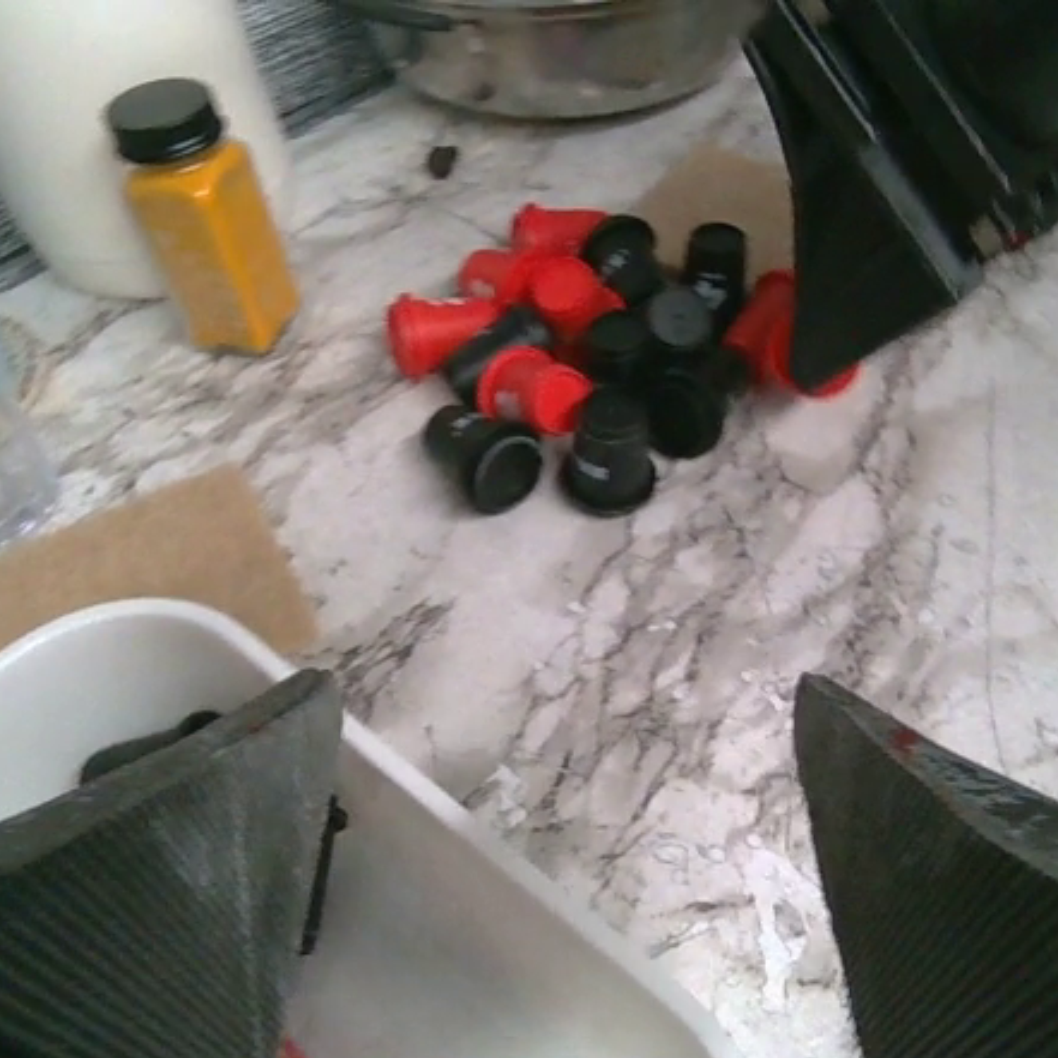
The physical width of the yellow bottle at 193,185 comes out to 5 centimetres.
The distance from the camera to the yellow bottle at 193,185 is 36 centimetres.
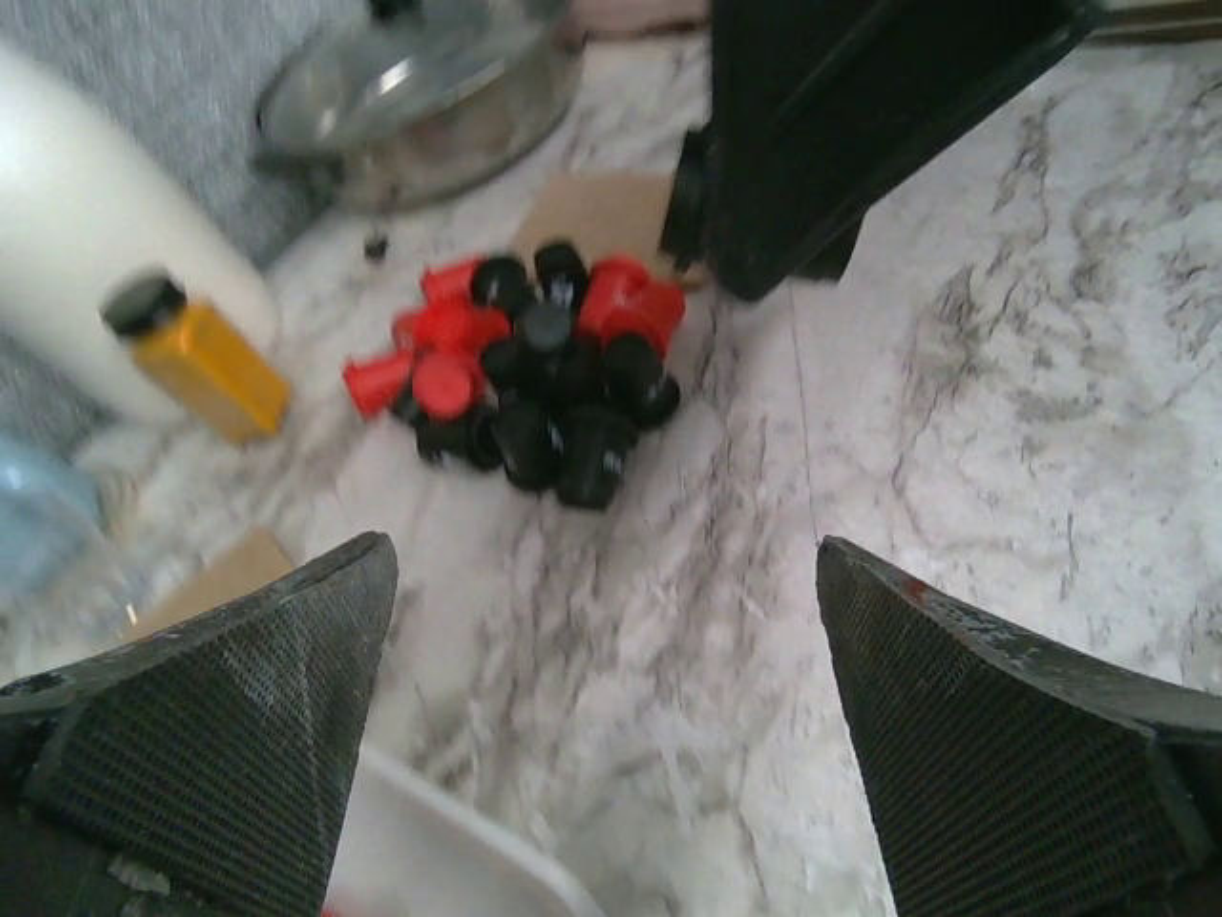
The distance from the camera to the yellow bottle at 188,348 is 40 centimetres.
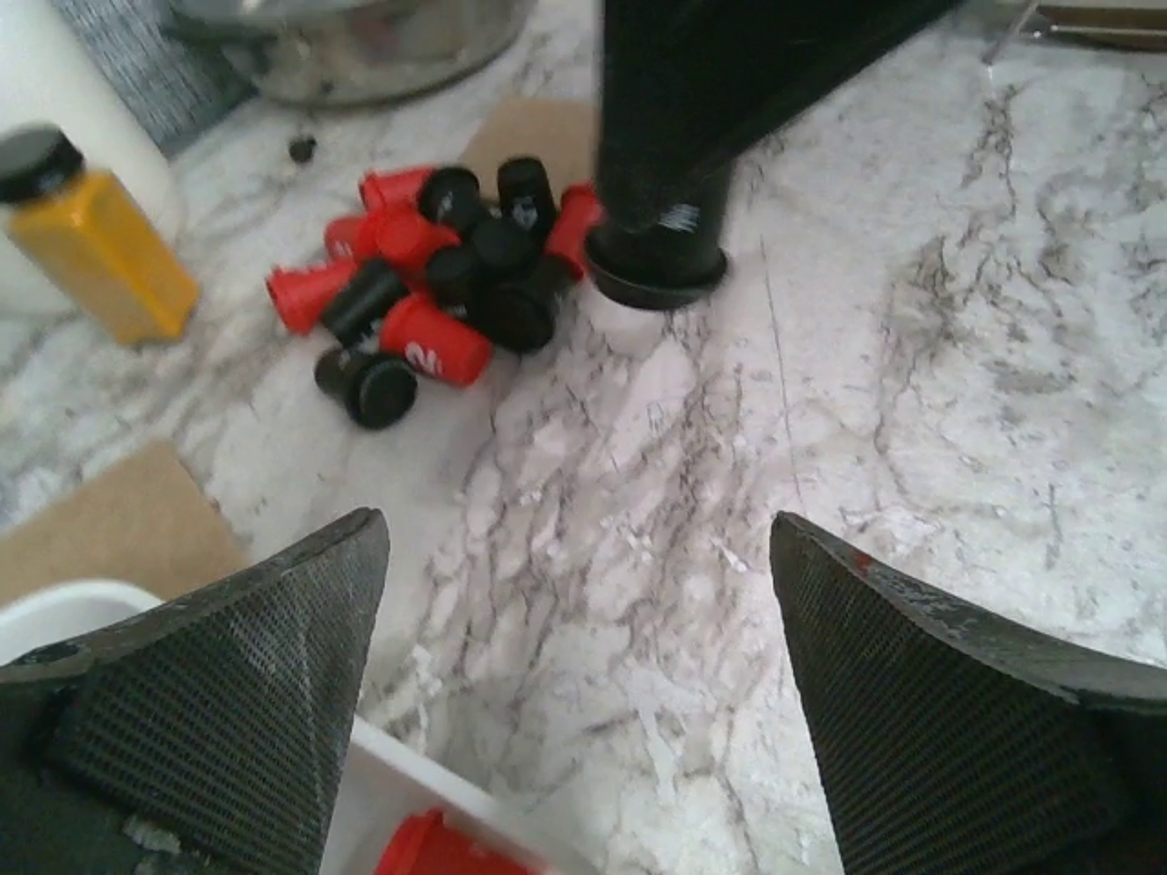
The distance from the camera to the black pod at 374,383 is 31 centimetres.
